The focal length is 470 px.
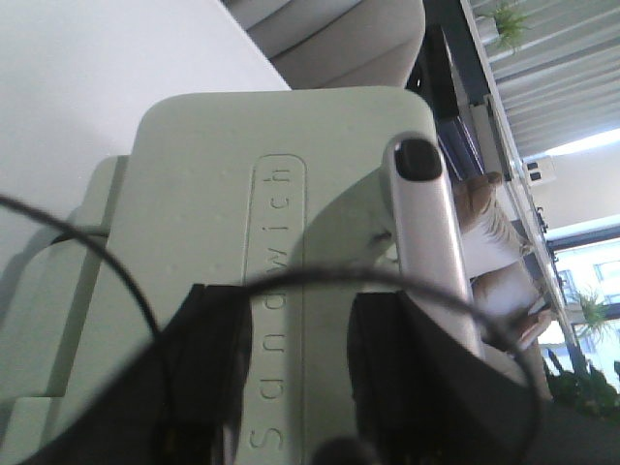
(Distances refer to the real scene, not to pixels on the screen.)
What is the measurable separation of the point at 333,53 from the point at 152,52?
794mm

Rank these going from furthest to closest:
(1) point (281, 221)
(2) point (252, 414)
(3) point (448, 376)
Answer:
1. (1) point (281, 221)
2. (2) point (252, 414)
3. (3) point (448, 376)

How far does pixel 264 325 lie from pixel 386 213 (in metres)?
0.06

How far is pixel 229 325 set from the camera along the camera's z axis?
0.314 feet

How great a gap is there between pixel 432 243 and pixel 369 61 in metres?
1.11

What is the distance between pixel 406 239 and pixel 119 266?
0.10 metres

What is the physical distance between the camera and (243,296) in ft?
0.35

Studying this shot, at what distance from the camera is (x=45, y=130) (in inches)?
12.32

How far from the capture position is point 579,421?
6.6 centimetres

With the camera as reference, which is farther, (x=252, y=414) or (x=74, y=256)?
(x=74, y=256)

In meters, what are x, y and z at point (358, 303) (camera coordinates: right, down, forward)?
(0.011, 0.021, 0.108)

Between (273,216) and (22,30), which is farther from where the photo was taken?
(22,30)

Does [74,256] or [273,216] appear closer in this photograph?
[273,216]

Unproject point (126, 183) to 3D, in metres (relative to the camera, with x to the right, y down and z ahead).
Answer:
(-0.071, -0.011, 0.185)

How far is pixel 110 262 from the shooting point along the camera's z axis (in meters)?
0.17

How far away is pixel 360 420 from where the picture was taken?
93 millimetres

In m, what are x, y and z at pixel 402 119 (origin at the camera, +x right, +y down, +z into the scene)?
(0.036, -0.036, 0.186)

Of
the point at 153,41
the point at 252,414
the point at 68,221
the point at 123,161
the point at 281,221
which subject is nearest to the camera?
the point at 252,414

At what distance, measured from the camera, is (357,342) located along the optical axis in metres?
0.10

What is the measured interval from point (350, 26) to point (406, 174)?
1.08 metres

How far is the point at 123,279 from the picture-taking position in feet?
0.54

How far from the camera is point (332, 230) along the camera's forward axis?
0.17 m

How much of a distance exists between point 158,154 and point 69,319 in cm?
7.6
